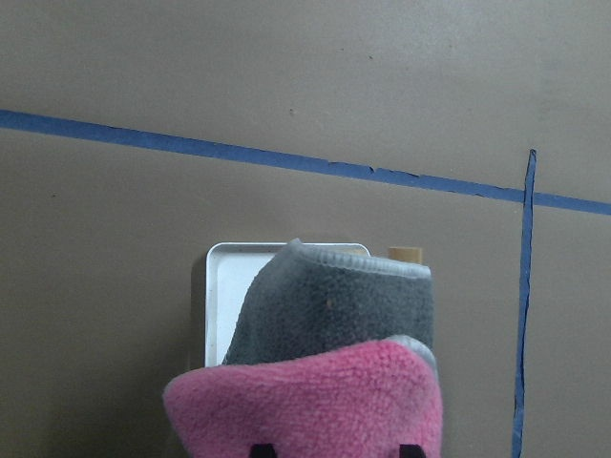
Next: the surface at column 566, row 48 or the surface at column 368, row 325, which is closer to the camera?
That's the surface at column 368, row 325.

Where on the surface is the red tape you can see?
There's no red tape; the tape is blue.

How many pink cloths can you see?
One.

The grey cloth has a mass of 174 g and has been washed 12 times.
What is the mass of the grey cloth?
The grey cloth has a mass of 174 g.

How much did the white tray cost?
I can't tell from the photo.

